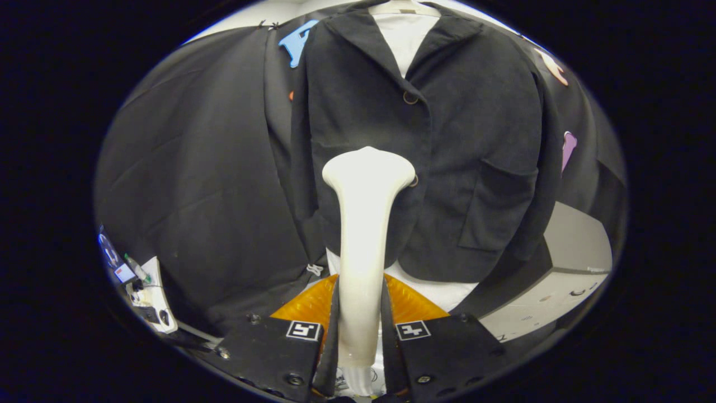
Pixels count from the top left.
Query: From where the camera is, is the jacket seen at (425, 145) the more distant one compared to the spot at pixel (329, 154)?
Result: No.
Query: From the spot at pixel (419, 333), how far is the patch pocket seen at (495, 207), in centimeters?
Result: Approximately 22.0 centimeters.
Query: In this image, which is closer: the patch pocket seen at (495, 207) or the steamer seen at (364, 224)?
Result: The steamer.
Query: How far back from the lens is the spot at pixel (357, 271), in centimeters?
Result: Approximately 11.6 centimeters.
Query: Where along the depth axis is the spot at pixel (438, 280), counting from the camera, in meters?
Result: Approximately 0.268 meters.
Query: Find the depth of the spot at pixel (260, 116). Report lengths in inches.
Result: Approximately 26.4 inches.
